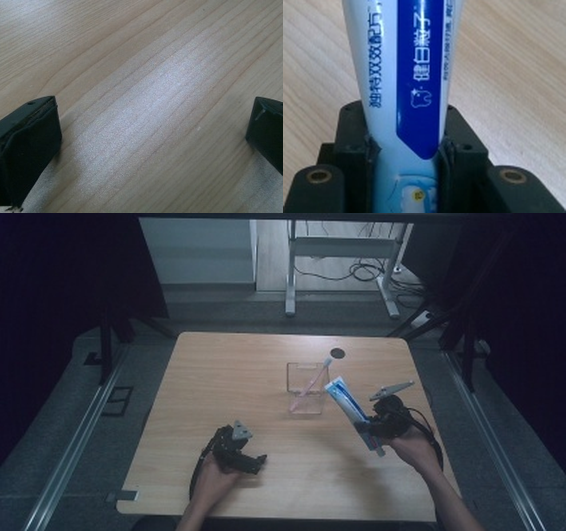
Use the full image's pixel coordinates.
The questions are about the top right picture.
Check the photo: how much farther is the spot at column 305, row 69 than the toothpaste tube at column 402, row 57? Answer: 136 millimetres
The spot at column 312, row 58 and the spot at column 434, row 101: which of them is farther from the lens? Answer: the spot at column 312, row 58
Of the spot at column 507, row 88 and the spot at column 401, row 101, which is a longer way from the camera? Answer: the spot at column 507, row 88
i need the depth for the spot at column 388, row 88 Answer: 77 millimetres
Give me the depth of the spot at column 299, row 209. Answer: 57 millimetres
